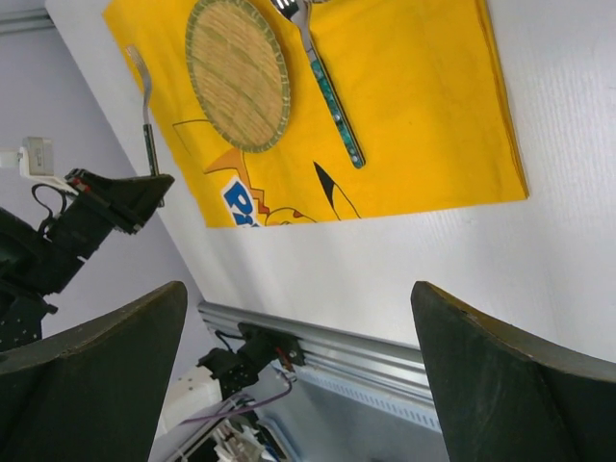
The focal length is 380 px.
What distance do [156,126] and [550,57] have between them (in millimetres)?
598

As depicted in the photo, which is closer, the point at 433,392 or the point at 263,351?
the point at 433,392

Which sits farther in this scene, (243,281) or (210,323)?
(210,323)

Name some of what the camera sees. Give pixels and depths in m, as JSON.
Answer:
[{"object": "mat", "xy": [332, 197], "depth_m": 0.453}]

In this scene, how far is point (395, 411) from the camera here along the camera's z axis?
1.937ft

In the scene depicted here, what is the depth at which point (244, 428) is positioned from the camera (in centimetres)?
120.5

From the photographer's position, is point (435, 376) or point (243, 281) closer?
point (435, 376)

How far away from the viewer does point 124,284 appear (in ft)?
2.90

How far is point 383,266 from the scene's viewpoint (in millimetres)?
454

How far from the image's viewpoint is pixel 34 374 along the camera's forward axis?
65mm

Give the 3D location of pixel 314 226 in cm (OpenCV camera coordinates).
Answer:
(0.9, -1.0, 50.6)

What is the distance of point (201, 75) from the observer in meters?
0.49

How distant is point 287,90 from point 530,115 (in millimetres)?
227

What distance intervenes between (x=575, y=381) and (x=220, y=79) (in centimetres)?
49.2

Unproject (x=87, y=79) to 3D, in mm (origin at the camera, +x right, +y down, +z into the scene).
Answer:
(-454, -319, 767)

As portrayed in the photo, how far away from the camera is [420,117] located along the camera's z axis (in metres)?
0.33

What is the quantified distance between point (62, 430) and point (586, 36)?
1.036 ft

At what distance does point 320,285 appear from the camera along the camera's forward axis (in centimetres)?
56.6
